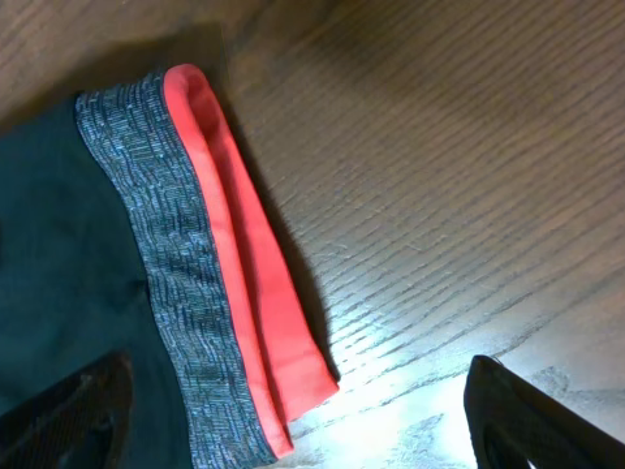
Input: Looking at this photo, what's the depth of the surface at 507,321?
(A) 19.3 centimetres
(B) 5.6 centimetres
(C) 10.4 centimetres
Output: (A) 19.3 centimetres
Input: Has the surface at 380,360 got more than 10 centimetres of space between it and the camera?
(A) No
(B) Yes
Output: (B) Yes
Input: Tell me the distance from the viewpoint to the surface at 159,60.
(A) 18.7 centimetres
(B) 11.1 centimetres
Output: (A) 18.7 centimetres
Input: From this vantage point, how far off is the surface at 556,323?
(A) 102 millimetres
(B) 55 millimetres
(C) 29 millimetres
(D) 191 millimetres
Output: (D) 191 millimetres
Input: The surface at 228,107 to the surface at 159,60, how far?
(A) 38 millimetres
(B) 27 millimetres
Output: (A) 38 millimetres
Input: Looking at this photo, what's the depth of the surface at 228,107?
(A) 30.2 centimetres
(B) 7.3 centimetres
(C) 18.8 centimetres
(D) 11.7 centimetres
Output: (C) 18.8 centimetres
